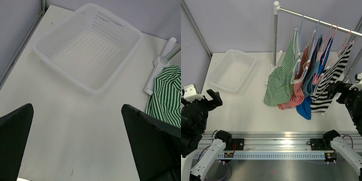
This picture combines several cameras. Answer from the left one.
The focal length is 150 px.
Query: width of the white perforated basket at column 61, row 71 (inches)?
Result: 10.2
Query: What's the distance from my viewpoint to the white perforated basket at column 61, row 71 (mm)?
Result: 430
